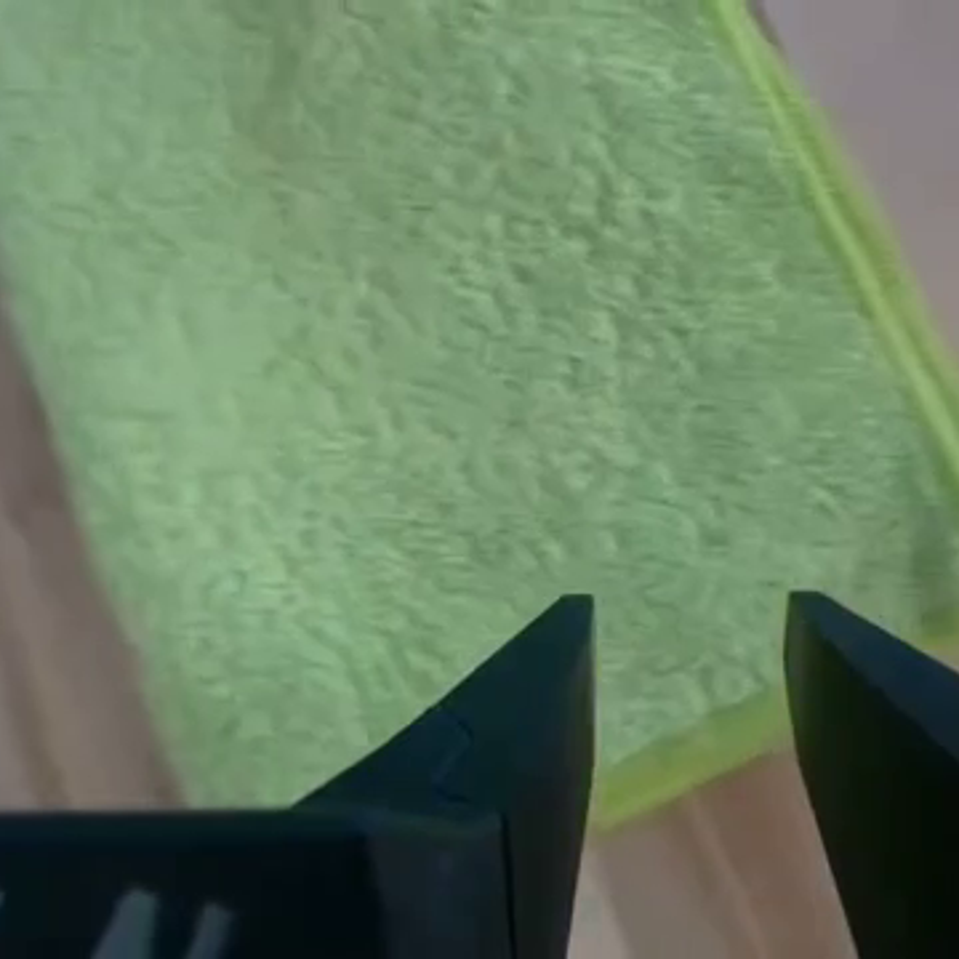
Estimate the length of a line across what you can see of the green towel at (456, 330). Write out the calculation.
Real span ≈ 16.0 cm
Edge pixels: (70, 480), (845, 181)
Span in pixels = √((845 - 70)² + (480 - 181)²) = 831 px
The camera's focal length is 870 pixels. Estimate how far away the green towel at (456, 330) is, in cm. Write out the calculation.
Depth = focal length · real span / span in pixels = 870 · 16.0 / 831 = 16.8 cm
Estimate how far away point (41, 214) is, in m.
0.174
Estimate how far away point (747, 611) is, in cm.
15.4
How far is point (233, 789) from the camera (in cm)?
15.7
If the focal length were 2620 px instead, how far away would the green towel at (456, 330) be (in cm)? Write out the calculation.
Depth = focal length · real span / span in pixels = 2620 · 16.0 / 831 = 50.4 cm
